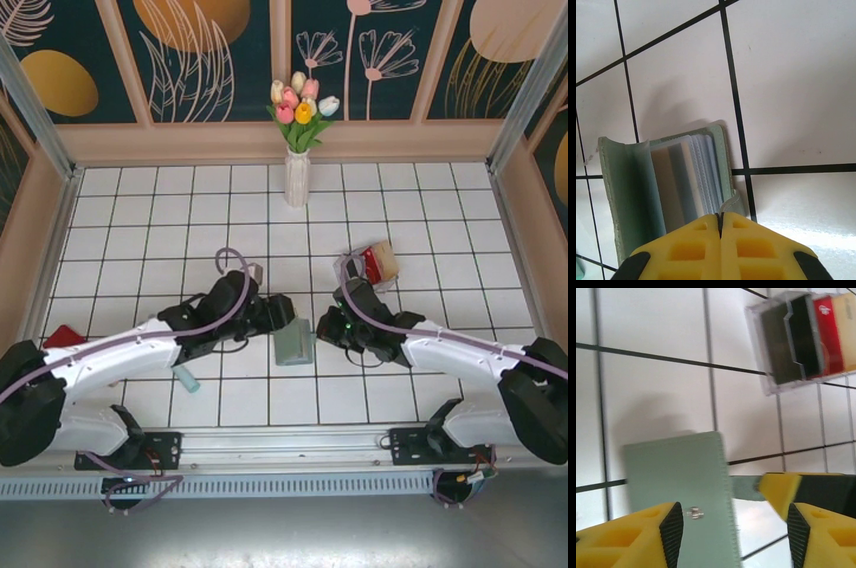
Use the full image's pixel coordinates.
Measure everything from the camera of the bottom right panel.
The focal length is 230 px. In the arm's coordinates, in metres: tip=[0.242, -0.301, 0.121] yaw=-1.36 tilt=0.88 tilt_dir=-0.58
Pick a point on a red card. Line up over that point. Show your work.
Red card: at (826, 335)
Spot straight below the gripper: (648, 488)
Error right in the picture ≈ 0.181 m
Error up in the picture ≈ 0.162 m
Picture right, in the arm's axes = (cos(yaw), sin(yaw)) = (cos(-1.36), sin(-1.36)) = (0.209, -0.978)
Picture up, in the arm's axes = (-sin(yaw), cos(yaw)) = (0.978, 0.209)
Move = error right × picture right + error up × picture up = 0.181 × (0.209, -0.978) + 0.162 × (0.978, 0.209) = (0.196, -0.143) m
New position = tip + move = (0.242, -0.301) + (0.196, -0.143) = (0.438, -0.444) m
Distance to move = √(0.196² + (-0.143)²) = 0.243 m
Lined up before the move (within 0.02 m)? 0.243 ≥ 0.02, so no
